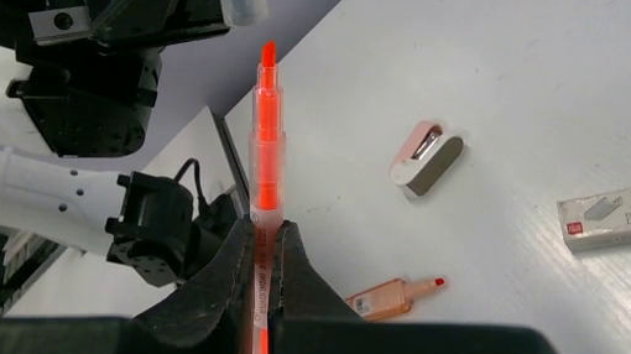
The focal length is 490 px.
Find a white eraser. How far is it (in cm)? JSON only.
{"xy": [620, 217], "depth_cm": 29.6}
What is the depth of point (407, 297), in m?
0.372
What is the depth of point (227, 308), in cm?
8.2
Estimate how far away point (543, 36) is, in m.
0.413
